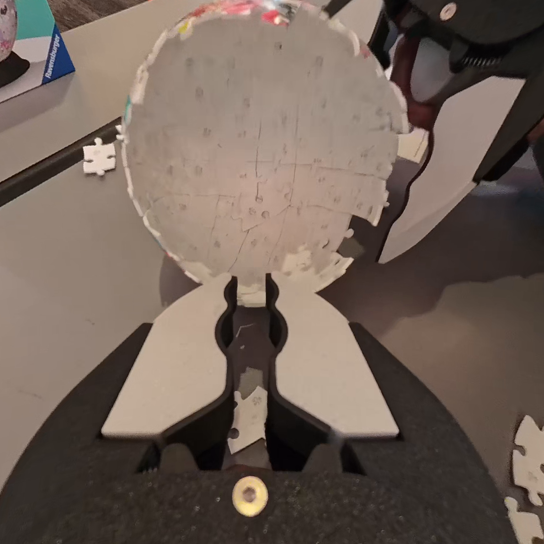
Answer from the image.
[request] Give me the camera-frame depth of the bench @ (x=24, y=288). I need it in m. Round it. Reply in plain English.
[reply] From the lens, the bench @ (x=24, y=288) is about 0.18 metres away.
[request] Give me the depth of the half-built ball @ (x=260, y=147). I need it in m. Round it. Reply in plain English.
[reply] From the lens, the half-built ball @ (x=260, y=147) is about 0.14 metres away.
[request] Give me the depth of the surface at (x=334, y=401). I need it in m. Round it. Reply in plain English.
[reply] From the lens, the surface at (x=334, y=401) is about 0.07 metres away.
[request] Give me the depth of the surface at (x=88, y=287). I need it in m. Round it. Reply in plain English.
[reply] From the lens, the surface at (x=88, y=287) is about 0.18 metres away.
